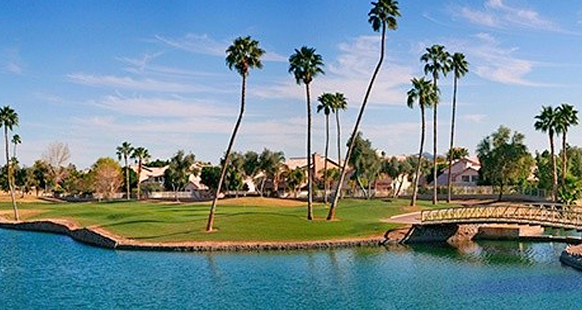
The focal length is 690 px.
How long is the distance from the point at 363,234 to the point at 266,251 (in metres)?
8.84

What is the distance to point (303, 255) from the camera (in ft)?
166

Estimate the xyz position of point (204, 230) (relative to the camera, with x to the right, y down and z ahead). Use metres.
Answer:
(-7.50, 6.55, 60.12)

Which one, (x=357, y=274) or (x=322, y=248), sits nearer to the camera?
(x=357, y=274)

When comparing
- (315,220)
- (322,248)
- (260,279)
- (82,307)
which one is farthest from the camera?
(315,220)

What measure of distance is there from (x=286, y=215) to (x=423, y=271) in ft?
96.1

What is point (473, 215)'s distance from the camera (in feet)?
190

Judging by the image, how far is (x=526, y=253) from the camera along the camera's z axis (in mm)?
51730

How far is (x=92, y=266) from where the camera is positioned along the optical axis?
47.5m

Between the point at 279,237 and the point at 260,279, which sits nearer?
the point at 260,279

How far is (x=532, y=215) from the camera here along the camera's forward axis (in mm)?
54176

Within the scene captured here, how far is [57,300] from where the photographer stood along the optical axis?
36.0 m

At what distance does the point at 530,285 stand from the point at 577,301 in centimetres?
497

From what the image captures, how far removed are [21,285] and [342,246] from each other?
23892 mm

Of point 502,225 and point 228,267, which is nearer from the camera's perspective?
point 228,267

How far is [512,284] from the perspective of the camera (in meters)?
38.4

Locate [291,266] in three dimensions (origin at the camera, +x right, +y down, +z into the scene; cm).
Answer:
(0, 735, 4562)

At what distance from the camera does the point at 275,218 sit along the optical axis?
65.7 metres

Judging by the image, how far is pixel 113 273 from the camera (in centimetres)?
4369

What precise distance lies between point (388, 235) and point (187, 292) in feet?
76.5

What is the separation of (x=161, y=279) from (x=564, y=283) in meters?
23.0

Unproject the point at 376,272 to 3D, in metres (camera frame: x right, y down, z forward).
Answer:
(5.28, 7.30, 42.72)

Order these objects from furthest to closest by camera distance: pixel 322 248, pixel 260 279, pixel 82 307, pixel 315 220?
1. pixel 315 220
2. pixel 322 248
3. pixel 260 279
4. pixel 82 307
